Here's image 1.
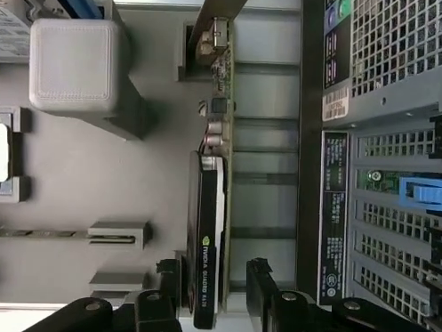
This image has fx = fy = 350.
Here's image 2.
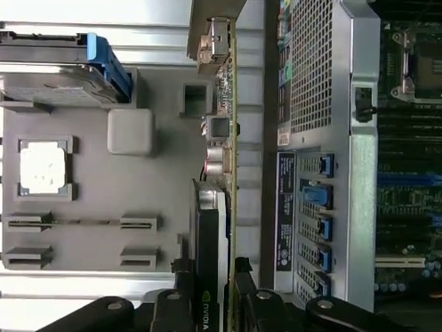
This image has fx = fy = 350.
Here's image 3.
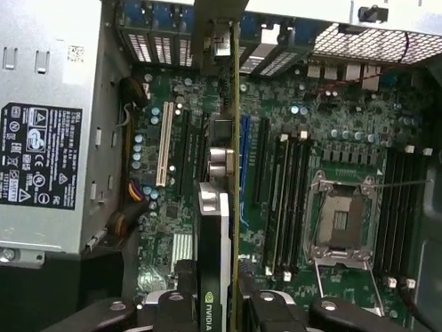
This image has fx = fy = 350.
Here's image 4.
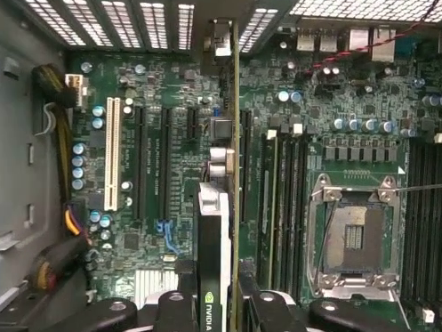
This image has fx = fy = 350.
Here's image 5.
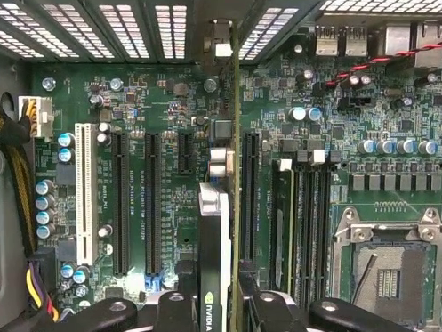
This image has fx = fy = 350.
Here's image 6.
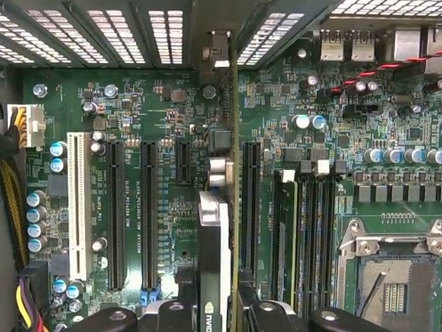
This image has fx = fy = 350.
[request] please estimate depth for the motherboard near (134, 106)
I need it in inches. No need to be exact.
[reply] 8in
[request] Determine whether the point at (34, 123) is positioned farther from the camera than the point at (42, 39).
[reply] Yes
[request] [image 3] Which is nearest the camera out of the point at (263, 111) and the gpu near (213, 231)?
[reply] The gpu near (213, 231)
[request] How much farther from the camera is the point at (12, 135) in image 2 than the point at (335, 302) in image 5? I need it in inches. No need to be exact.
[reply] 9in
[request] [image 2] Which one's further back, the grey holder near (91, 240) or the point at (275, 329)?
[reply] The grey holder near (91, 240)
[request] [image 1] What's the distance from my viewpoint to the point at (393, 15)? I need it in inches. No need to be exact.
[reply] 6in
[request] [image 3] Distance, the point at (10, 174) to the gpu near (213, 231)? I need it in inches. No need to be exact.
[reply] 6in
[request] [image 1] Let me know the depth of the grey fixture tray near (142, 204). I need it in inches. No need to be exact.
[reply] 10in
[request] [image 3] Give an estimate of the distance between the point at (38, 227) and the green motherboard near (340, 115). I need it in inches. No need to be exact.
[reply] 12in
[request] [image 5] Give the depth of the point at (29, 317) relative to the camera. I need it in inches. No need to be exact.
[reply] 7in
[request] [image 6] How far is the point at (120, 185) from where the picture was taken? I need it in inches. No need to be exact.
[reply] 8in
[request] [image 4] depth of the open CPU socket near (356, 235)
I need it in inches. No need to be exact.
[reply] 12in
